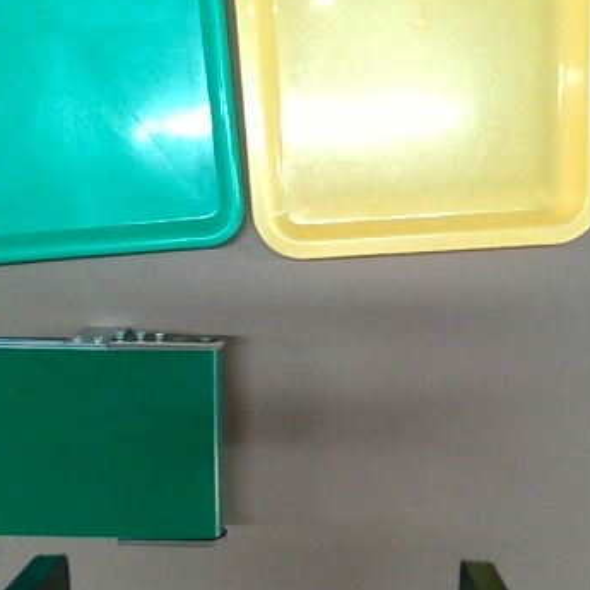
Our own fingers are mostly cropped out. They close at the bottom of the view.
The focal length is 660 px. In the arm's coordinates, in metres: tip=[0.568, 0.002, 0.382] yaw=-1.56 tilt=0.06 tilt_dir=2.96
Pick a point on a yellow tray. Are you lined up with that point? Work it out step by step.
Yellow tray: at (424, 64)
Where the gripper would land: (301, 327)
Gap right in the image ≈ 0.097 m
Gap up in the image ≈ 0.203 m
Image right, in the arm's axes = (cos(yaw), sin(yaw)) = (cos(-1.56), sin(-1.56)) = (0.011, -1.000)
Image up, in the arm's axes = (-sin(yaw), cos(yaw)) = (1.000, 0.011)
Move = gap right × image right + gap up × image up = 0.097 × (0.011, -1.000) + 0.203 × (1.000, 0.011) = (0.204, -0.095) m
Goal = tip + move = (0.568, 0.002) + (0.204, -0.095) = (0.772, -0.093) m
Length of the move = √(0.204² + (-0.095)²) = 0.225 m
Lined up (within 0.02 m)? 0.225 ≥ 0.02, so no
